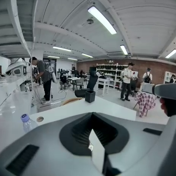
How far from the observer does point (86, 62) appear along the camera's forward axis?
188.45 inches

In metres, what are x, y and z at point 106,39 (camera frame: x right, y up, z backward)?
(0.850, 2.260, -2.059)

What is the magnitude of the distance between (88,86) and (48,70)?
4.210 feet

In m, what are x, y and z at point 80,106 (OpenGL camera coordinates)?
(-0.071, -0.182, -0.564)

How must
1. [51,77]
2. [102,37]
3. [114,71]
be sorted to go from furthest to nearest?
[114,71], [102,37], [51,77]

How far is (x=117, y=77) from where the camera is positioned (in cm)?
383.7

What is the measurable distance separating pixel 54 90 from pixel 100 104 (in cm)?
280.0

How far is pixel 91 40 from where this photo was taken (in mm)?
2332

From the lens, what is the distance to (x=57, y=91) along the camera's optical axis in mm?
2582

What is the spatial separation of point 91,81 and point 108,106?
1.193 metres

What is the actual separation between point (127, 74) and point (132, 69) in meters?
2.190

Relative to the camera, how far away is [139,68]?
2892mm

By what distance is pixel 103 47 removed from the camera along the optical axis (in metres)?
3.007

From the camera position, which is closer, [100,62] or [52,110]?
[52,110]

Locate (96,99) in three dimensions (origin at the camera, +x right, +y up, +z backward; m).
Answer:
(0.101, -0.151, -0.708)

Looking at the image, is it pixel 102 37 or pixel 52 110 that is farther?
pixel 102 37

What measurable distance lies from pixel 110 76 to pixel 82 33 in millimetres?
3373

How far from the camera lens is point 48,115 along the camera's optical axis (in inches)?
15.07

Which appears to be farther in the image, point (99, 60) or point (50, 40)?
point (99, 60)

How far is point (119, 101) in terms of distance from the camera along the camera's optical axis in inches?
84.36

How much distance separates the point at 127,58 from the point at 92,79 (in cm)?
358.3

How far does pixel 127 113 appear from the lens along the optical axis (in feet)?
1.470

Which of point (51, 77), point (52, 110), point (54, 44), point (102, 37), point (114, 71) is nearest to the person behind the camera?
point (52, 110)
